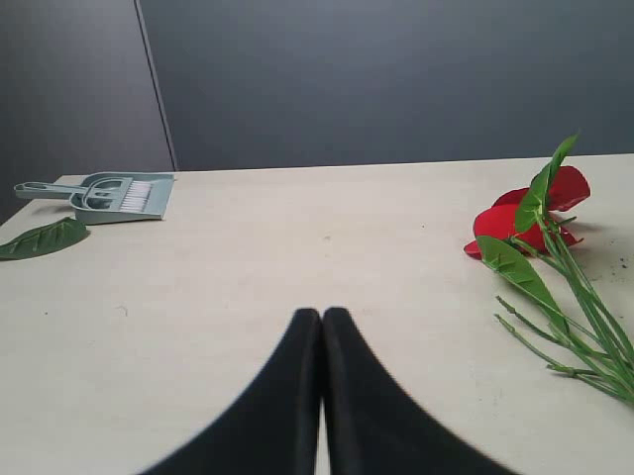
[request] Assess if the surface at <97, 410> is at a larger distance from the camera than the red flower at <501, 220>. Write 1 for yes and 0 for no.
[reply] 0
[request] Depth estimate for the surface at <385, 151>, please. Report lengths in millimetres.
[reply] 984 mm
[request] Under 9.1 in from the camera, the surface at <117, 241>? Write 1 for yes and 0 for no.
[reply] 0
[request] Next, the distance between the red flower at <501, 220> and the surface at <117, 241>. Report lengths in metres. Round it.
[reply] 0.40 m
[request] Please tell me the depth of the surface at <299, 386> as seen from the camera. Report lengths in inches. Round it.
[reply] 3 in
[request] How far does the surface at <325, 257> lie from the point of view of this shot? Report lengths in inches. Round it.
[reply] 19 in
